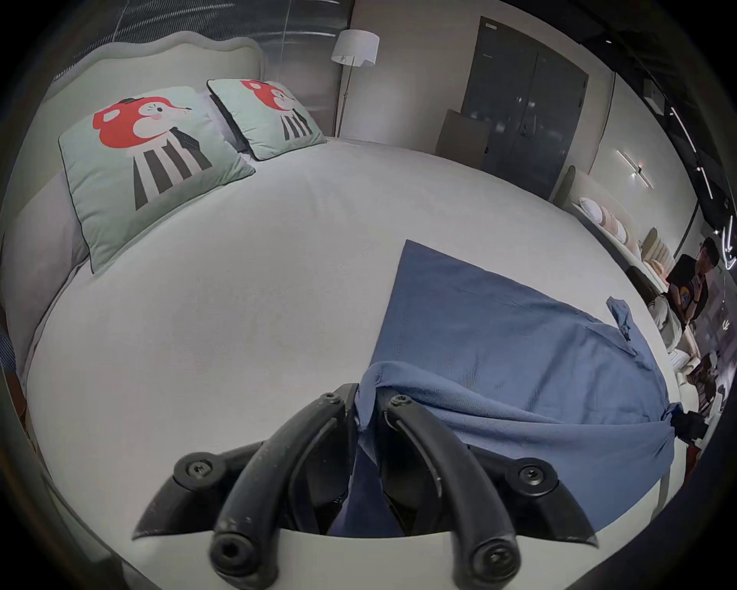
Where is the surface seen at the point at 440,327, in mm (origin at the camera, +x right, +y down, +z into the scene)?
(62, 29, 183)

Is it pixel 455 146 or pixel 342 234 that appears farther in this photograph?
pixel 455 146

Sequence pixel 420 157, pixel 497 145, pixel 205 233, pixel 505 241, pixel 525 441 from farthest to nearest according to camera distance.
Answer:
pixel 497 145 > pixel 420 157 > pixel 505 241 > pixel 205 233 > pixel 525 441

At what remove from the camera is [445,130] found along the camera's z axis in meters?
1.31

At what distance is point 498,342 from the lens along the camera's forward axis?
17.8 centimetres

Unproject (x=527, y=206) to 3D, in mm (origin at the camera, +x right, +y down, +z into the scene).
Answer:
(556, -308, 594)

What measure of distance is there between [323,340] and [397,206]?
283 mm

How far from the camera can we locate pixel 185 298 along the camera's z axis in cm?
17.1

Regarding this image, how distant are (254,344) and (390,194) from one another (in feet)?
1.20

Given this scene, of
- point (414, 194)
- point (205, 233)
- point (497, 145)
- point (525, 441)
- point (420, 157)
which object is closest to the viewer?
point (525, 441)

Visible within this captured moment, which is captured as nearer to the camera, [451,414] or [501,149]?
[451,414]

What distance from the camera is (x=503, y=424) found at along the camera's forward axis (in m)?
0.12

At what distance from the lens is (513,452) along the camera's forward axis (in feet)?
0.36

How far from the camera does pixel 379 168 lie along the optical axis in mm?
542

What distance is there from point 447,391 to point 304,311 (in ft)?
0.43

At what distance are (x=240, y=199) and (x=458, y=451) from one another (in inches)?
17.29

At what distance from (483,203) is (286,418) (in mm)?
590

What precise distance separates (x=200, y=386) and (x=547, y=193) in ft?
10.95

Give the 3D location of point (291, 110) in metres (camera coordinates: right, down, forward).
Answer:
(-0.286, -0.678, 0.581)

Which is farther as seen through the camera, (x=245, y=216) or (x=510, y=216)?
(x=510, y=216)

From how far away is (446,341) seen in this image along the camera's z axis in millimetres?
174

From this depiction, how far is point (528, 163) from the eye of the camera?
5.998 feet

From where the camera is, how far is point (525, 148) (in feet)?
5.65
